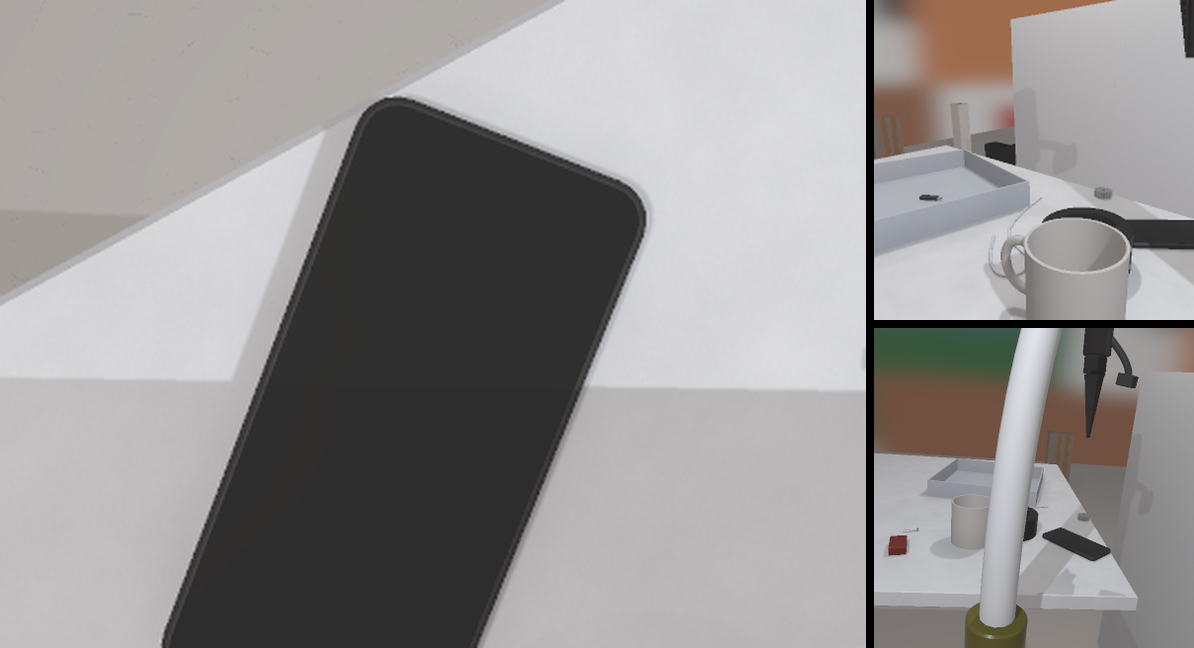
What's the range from the camera to point <705, 635>? Measure in inches. No need to be exact. Number only. Answer: 14
how far the phone at pixel <403, 427> from point <828, 557>
Measure in inches. No need to be exact. Number only. Answer: 4
From where this photo was taken, how far away is the phone at pixel <403, 427>? Measure in inches. No need to be exact. Number only. Answer: 13
Based on this photo, what's the distance between point <515, 260> and point <705, 635>? Measure in inches. No need to be exact. Number only. Answer: 4
